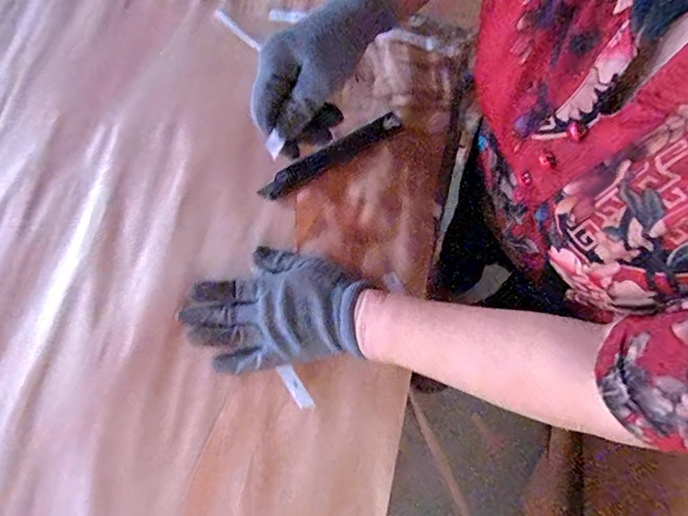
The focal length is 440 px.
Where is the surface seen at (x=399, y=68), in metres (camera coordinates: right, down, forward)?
(0.061, -0.208, 0.490)

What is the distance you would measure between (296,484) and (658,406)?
0.935 ft

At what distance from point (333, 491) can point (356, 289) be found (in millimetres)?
181

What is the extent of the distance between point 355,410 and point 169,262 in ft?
0.74

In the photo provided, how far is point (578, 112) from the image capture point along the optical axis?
23.7cm

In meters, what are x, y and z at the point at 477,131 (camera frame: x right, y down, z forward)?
(0.148, -0.141, 0.496)

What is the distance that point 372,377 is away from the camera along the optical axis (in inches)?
16.52

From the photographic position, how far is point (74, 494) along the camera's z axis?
0.37 m

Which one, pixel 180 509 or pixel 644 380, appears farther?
pixel 180 509

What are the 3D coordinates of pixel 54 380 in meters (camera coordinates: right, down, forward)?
(-0.258, 0.109, 0.387)

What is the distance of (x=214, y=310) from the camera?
0.40 m

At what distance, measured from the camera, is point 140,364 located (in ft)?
1.29

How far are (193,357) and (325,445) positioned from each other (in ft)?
0.47

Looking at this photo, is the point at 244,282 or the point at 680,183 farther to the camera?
the point at 244,282

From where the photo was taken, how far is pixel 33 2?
1.670ft

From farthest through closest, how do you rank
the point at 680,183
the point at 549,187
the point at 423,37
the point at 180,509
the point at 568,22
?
1. the point at 423,37
2. the point at 180,509
3. the point at 549,187
4. the point at 568,22
5. the point at 680,183

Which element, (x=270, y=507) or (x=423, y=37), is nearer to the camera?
(x=270, y=507)

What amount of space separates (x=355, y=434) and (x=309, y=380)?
6.5cm

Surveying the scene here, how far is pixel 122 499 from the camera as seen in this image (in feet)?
1.22

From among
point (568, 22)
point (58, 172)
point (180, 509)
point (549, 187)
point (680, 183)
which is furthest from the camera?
point (58, 172)

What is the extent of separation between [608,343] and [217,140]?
386 mm

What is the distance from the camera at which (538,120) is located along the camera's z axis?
26.4 cm

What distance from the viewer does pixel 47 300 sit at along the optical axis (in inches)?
15.95
